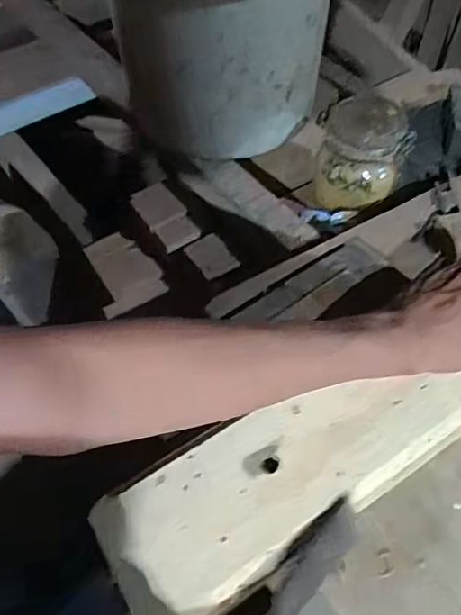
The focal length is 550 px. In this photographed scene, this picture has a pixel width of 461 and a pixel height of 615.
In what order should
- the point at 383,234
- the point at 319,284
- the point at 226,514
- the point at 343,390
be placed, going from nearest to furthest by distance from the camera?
1. the point at 226,514
2. the point at 343,390
3. the point at 319,284
4. the point at 383,234

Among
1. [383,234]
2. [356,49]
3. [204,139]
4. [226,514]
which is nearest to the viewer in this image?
[226,514]

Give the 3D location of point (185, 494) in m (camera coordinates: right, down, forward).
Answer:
(-0.031, 0.129, 0.386)

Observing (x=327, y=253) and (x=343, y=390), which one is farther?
(x=327, y=253)

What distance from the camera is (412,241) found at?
22.40 inches

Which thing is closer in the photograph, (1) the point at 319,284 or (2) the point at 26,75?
(1) the point at 319,284

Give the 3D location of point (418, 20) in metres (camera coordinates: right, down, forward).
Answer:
(0.351, -0.537, 1.004)

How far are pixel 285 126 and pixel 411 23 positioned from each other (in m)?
0.527

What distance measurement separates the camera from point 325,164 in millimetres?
689

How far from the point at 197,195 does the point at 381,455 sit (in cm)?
46.1

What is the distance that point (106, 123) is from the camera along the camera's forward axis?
1389 mm

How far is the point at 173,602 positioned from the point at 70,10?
1.086 meters

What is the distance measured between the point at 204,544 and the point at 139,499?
55mm

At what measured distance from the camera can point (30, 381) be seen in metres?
0.280

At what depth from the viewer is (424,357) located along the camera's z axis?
41.0 centimetres

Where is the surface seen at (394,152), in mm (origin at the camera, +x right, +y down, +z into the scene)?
(193, -182, 637)

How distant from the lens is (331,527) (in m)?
0.365

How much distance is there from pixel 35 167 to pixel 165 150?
457mm

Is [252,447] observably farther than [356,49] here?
No

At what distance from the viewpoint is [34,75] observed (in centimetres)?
122.2

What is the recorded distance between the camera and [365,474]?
38.6 centimetres

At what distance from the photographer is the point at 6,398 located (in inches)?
10.67

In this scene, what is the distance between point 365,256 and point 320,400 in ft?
0.637
